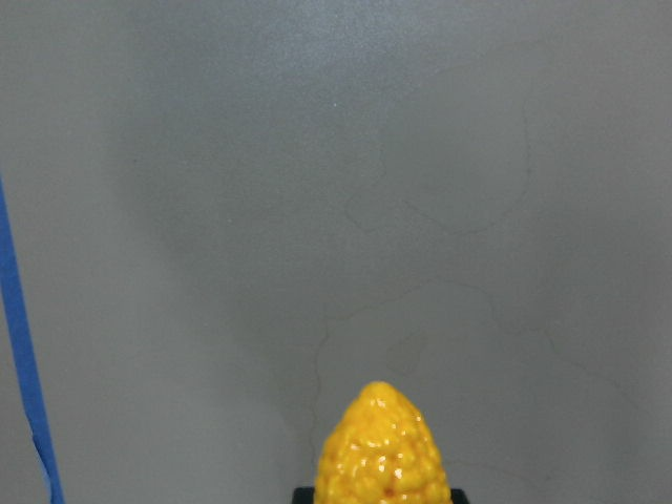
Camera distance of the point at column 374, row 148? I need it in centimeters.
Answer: 20.7 centimeters.
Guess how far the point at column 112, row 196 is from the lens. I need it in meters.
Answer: 0.214 meters.
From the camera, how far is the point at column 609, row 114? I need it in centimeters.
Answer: 20.1 centimeters.
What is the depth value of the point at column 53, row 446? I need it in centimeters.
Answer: 21.7 centimeters.
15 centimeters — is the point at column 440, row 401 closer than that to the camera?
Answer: Nope.
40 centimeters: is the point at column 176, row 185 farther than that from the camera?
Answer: Nope.
